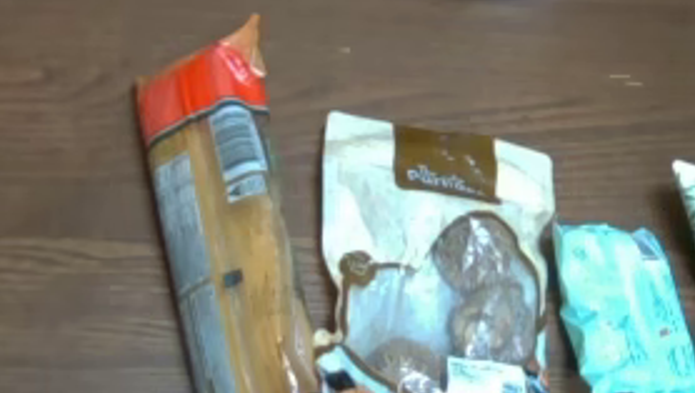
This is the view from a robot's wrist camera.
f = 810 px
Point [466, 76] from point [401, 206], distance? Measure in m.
0.140 m.

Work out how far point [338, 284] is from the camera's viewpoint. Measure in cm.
47.3 cm.

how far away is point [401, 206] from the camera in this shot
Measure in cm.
49.2 cm.

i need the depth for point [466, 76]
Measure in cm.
58.5 cm.

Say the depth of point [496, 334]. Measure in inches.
18.2 in.

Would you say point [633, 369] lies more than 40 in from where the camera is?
No.

